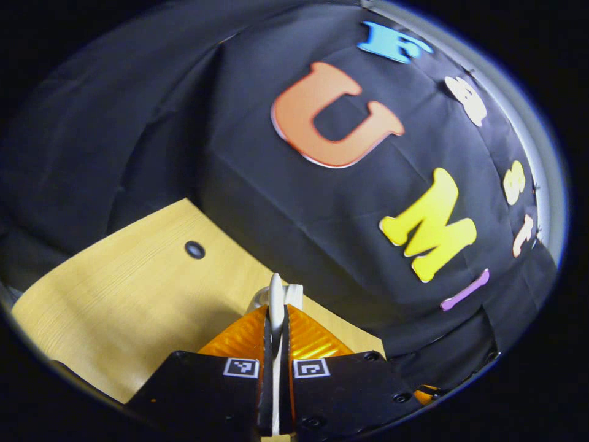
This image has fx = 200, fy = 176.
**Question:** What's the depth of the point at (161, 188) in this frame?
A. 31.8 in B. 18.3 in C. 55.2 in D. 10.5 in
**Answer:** B

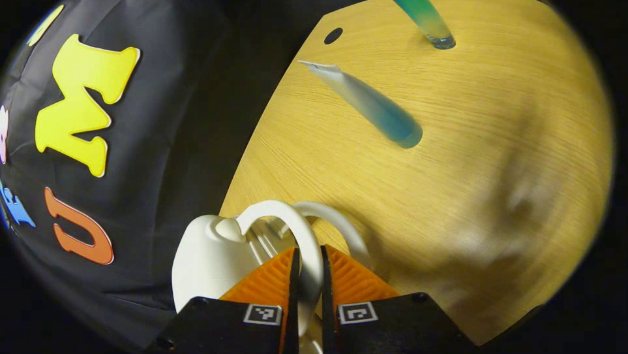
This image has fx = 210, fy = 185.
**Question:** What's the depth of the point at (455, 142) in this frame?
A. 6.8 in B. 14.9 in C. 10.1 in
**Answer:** A

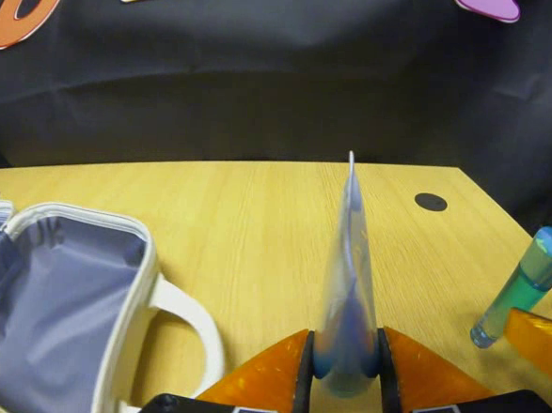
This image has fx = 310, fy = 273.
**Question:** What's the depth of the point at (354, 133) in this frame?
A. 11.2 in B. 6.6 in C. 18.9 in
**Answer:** C

